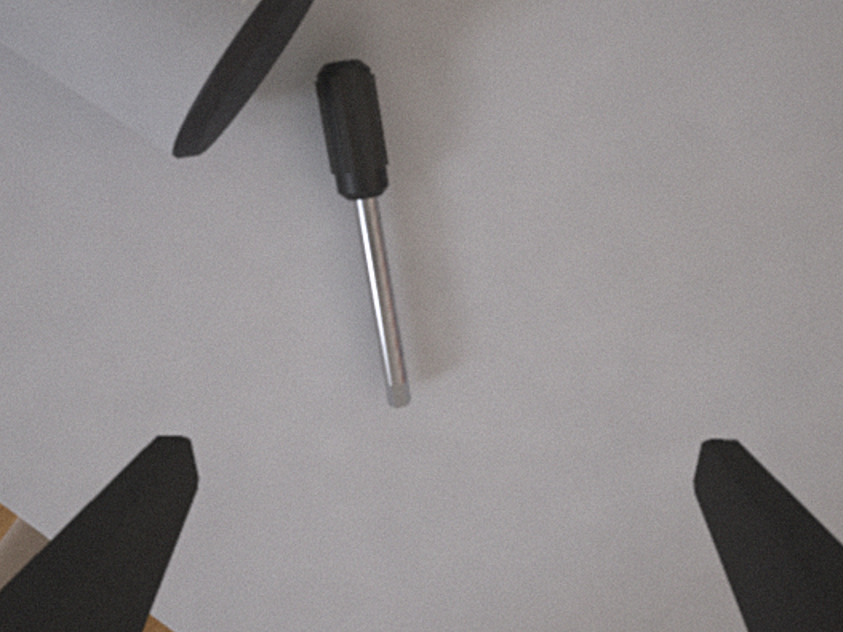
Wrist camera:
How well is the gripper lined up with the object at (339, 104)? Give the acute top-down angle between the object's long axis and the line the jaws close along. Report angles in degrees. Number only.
82
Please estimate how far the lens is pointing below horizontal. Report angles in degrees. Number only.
70
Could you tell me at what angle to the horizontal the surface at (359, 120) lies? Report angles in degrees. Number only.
6
